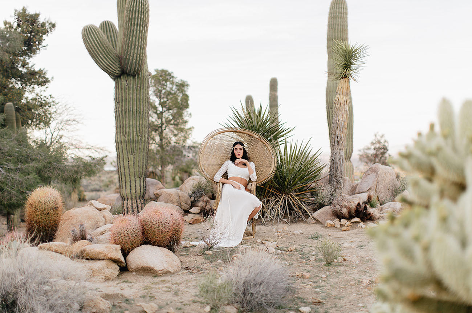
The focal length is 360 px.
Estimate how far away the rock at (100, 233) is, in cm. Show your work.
Edge pixels: (90, 233), (110, 233)
Physical size ≈ 28.7 cm
Size in the image = 110 − 90 = 20 px
Distance = focal length × physical size ÷ size in the image = 360 × 28.7 ÷ 20 = 516.6 cm
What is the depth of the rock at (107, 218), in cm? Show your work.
Edge pixels: (104, 209), (111, 223)
Physical size ≈ 28.3 cm
Size in the image = √((111 − 104)² + (223 − 209)²) = 16 px
Distance = focal length × physical size ÷ size in the image = 360 × 28.3 ÷ 16 = 636.8 cm
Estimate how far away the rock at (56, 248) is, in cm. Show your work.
Edge pixels: (39, 244), (74, 253)
Physical size ≈ 41.2 cm
Size in the image = √((74 − 39)² + (253 − 244)²) = 36 px
Distance = focal length × physical size ÷ size in the image = 360 × 41.2 ÷ 36 = 412.0 cm
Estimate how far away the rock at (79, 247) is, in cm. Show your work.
Edge pixels: (75, 254), (89, 241)
Physical size ≈ 23.5 cm
Size in the image = √((89 − 75)² + (254 − 241)²) = 19 px
Distance = focal length × physical size ÷ size in the image = 360 × 23.5 ÷ 19 = 445.3 cm
